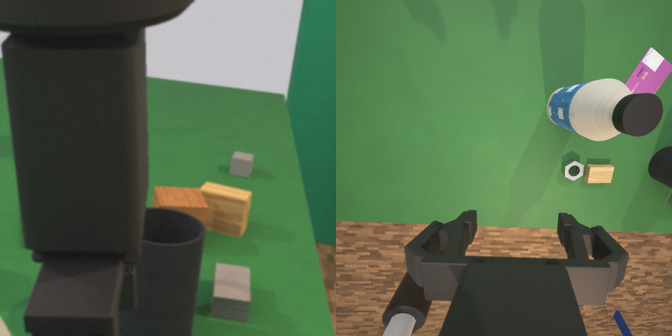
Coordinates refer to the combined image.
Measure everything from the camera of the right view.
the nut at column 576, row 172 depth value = 31.4 cm.
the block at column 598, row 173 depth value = 30.6 cm.
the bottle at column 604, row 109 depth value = 14.3 cm.
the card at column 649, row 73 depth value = 26.5 cm.
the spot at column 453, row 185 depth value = 32.8 cm.
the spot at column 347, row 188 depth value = 32.9 cm.
